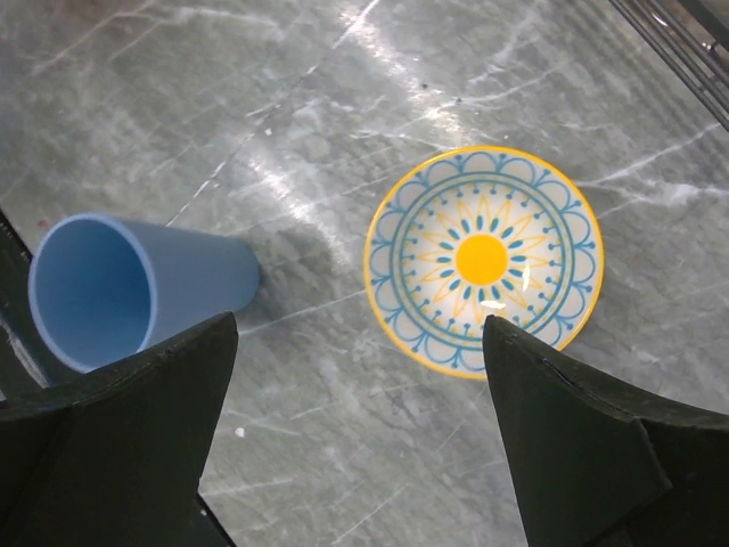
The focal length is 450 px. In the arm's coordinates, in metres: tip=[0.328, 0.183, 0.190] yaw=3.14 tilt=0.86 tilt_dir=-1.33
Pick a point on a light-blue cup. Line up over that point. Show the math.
Light-blue cup: at (117, 285)
Spot straight below the gripper: (426, 290)
Error right in the image ≈ -0.202 m
Error up in the image ≈ 0.002 m
Image right, in the arm's axes = (cos(yaw), sin(yaw)) = (cos(3.14), sin(3.14)) = (-1.000, 0.002)
Image up, in the arm's axes = (-sin(yaw), cos(yaw)) = (-0.002, -1.000)
Move = error right · image right + error up · image up = -0.202 · (-1.000, 0.002) + 0.002 · (-0.002, -1.000) = (0.202, -0.002) m
Goal = tip + move = (0.328, 0.183) + (0.202, -0.002) = (0.530, 0.181) m
Length of the move = √(0.202² + (-0.002)²) = 0.202 m
Lined up before the move (within 0.02 m)? 0.202 ≥ 0.02, so no
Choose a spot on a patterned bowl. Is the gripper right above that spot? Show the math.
Patterned bowl: at (484, 233)
Spot straight below the gripper: (426, 290)
Error right in the image ≈ 0.034 m
Error up in the image ≈ 0.036 m
Image right, in the arm's axes = (cos(yaw), sin(yaw)) = (cos(3.14), sin(3.14)) = (-1.000, 0.002)
Image up, in the arm's axes = (-sin(yaw), cos(yaw)) = (-0.002, -1.000)
Move = error right · image right + error up · image up = 0.034 · (-1.000, 0.002) + 0.036 · (-0.002, -1.000) = (-0.034, -0.036) m
Goal = tip + move = (0.328, 0.183) + (-0.034, -0.036) = (0.294, 0.147) m
Length of the move = √((-0.034)² + (-0.036)²) = 0.050 m
Lined up (within 0.02 m)? 0.050 ≥ 0.02, so no
